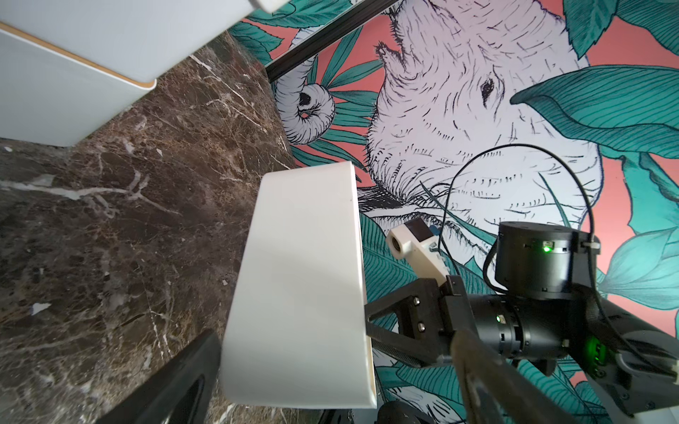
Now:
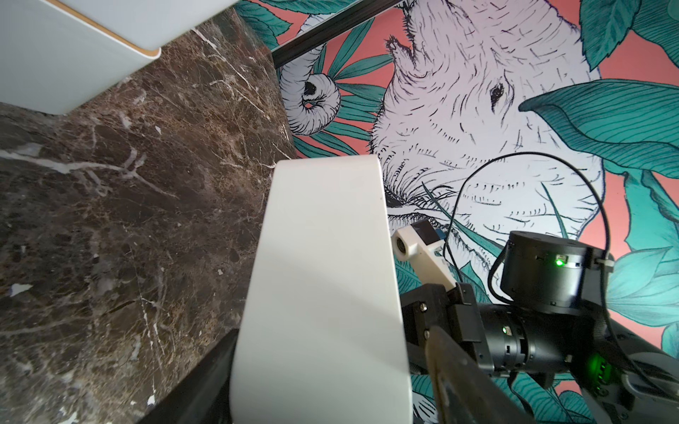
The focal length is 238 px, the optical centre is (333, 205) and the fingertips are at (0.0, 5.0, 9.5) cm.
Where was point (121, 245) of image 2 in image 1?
[129, 262]
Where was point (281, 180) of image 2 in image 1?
[266, 190]
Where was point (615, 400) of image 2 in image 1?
[613, 380]
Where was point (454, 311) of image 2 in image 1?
[445, 303]
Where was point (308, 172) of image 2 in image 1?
[290, 181]
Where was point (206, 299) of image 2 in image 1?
[212, 309]
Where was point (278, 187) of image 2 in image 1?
[262, 196]
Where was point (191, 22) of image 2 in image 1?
[185, 52]
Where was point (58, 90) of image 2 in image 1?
[66, 124]
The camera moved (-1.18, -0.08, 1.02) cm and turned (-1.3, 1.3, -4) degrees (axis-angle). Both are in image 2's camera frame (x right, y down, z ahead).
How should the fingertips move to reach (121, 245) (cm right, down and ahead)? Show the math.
Match in image 1: (129, 262)
Lens distortion: small
Corrected for the turn = (129, 262) rotated by (1.3, -1.3, 4) degrees = (117, 243)
Parallax in x = 117 - 121 = -4 px, too small to triangulate
Depth ≈ 18.9 cm
Right of the camera ≈ -16.9 cm
Down from the camera ≈ 3.0 cm
From the fingertips = (right, down, depth) - fingertips = (-16.9, 3.0, 18.9) - (0.0, 5.0, 9.5) = (-16.9, -2.0, 9.4) cm
Would the fingertips close on that exact spot? no
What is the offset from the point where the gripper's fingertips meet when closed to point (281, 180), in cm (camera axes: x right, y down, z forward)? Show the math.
Match in image 1: (266, 190)
Lens distortion: small
Corrected for the turn = (266, 190) rotated by (1.3, -1.3, 4) degrees = (261, 180)
Parallax in x = 261 - 281 = -20 px
Pixels from centre = 261 - 333 = -72 px
Depth = (focal length * move right - pixels from centre * move ahead) / parallax = (238 * (-1.18) - (-72) * 1.02) / (-20) = (-280.84 - (-73.44)) / (-20) = -207.4 / (-20) = 10.4 cm
Right of the camera = (x - centre x) * depth / focal length = (281 - 333) * 10.4 / 238 = -2.3 cm
Down from the camera = (y - centre y) * depth / focal length = (180 - 205) * 10.4 / 238 = -1.1 cm
From the fingertips = (right, down, depth) - fingertips = (-2.3, -1.1, 10.4) - (0.0, 5.0, 9.5) = (-2.3, -6.1, 0.9) cm
Would the fingertips close on that exact spot? no
